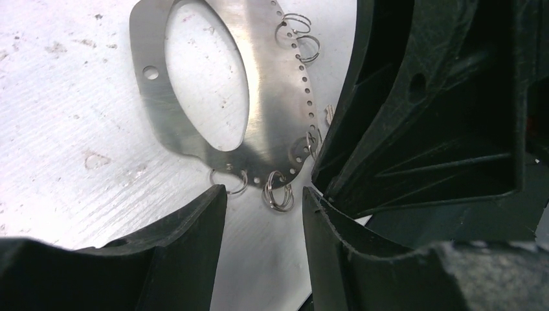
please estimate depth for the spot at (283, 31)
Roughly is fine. Roughly 219 mm from the viewpoint.
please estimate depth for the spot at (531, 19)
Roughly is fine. Roughly 67 mm from the viewpoint.
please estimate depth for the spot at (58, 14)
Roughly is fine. Roughly 171 mm from the viewpoint.
